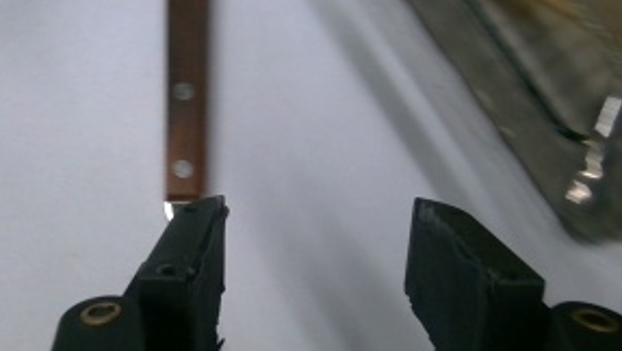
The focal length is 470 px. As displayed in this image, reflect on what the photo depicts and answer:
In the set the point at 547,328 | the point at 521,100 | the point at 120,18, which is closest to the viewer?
the point at 547,328

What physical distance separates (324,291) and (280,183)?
0.039m

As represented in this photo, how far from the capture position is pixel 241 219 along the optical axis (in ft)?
0.519

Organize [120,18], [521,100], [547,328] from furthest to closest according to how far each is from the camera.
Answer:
[120,18] → [521,100] → [547,328]

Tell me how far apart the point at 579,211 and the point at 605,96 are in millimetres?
49

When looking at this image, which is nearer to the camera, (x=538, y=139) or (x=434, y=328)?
(x=434, y=328)

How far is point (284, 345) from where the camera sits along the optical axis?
151 mm

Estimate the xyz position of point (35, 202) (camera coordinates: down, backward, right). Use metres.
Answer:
(0.009, -0.156, -0.096)

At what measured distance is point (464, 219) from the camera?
91 mm

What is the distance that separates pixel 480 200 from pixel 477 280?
0.095 metres

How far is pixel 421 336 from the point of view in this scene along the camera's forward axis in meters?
0.153

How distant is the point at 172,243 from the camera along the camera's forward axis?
3.09 inches

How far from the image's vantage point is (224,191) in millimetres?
160

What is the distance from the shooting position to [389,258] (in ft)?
0.517

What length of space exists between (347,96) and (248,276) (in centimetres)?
7.1

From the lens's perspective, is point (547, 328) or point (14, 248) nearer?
point (547, 328)

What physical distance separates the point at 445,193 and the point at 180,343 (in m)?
0.116

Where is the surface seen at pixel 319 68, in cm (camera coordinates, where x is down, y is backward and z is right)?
(-3.8, -16.9, 0.3)

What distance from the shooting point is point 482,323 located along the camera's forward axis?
0.072 metres

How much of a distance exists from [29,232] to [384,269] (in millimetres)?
122

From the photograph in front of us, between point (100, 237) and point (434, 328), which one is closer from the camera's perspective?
point (434, 328)

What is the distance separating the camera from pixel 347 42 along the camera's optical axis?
0.563 feet

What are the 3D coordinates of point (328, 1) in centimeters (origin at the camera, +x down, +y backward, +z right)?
(-6.3, -17.4, 0.6)
